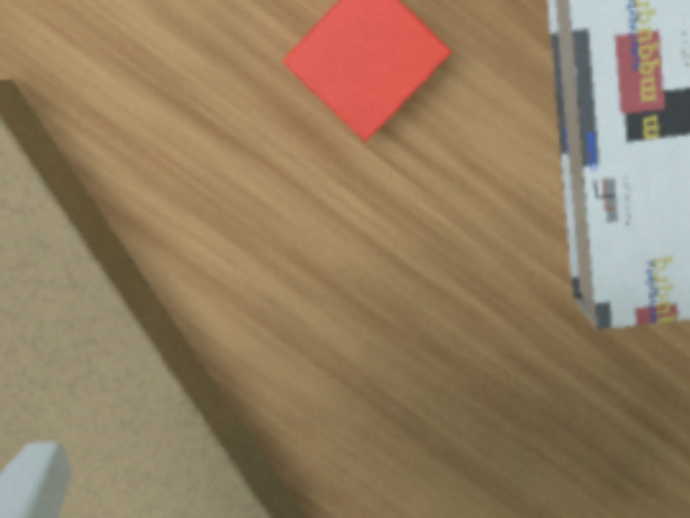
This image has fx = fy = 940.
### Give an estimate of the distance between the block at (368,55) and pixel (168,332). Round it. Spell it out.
Ten centimetres

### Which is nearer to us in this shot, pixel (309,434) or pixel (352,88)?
Pixel (352,88)

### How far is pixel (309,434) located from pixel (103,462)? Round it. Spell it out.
Six centimetres

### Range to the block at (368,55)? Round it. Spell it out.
Twenty-four centimetres

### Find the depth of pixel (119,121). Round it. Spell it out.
Twenty-six centimetres

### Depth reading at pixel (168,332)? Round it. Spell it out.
Twenty-seven centimetres

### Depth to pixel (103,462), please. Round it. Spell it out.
Twenty-six centimetres

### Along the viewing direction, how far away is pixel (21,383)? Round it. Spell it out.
Twenty-six centimetres

